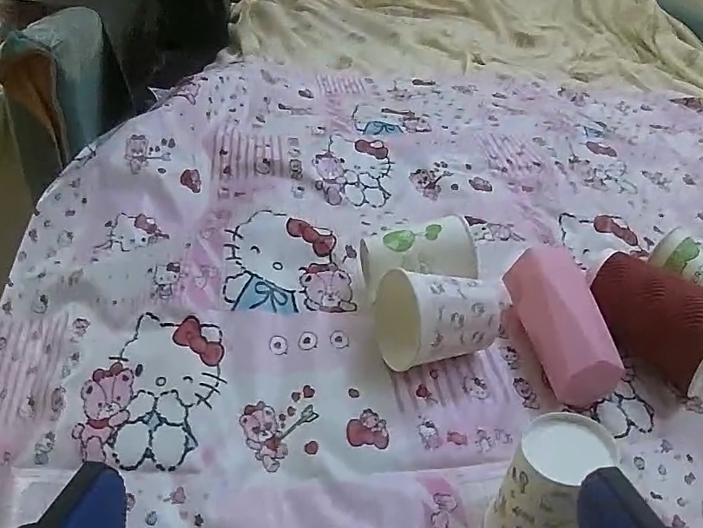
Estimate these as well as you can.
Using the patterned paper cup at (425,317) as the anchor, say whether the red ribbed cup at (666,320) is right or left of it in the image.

right

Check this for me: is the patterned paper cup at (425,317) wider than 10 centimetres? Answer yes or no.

No

